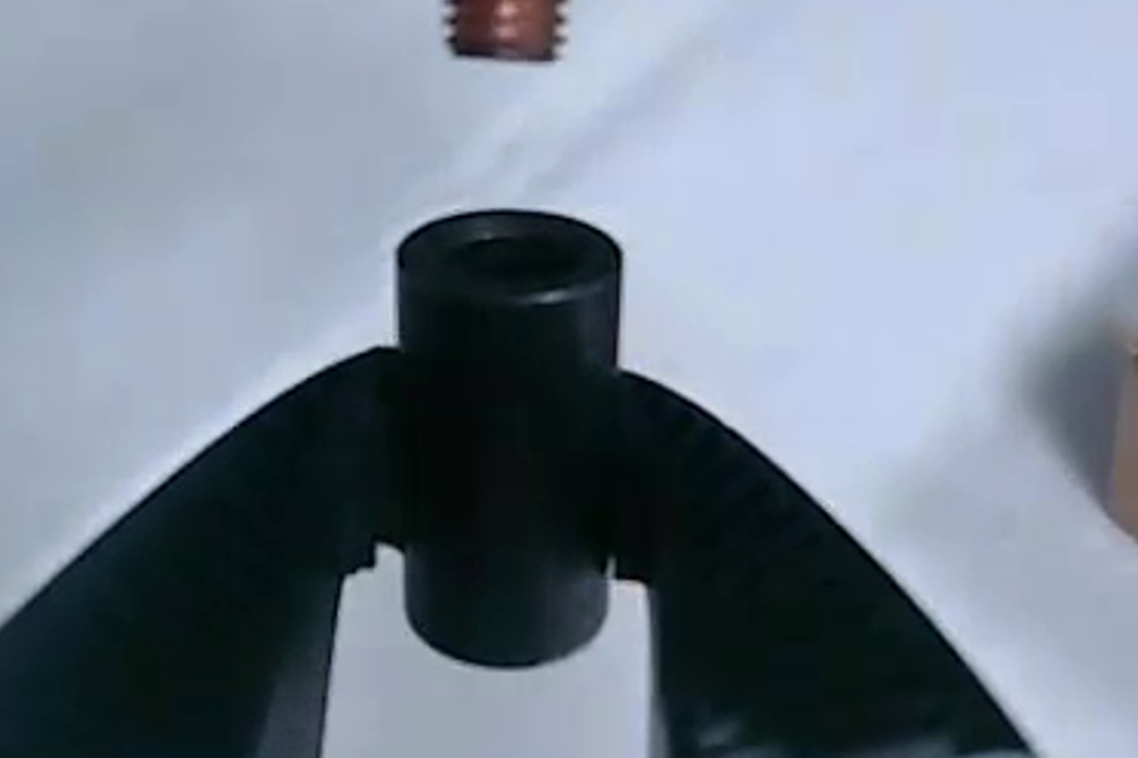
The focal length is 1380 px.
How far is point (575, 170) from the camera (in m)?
0.435
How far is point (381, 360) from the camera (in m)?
0.141
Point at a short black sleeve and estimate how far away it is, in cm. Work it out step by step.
Position in the image: (507, 437)
Endpoints: (504, 210), (504, 667)
Size in the image = 667 − 210 = 457 px
True size ≈ 4.6 cm
Depth = focal length × true size ÷ size in the image = 1380 × 4.6 ÷ 457 = 13.9 cm
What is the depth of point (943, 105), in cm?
42.8
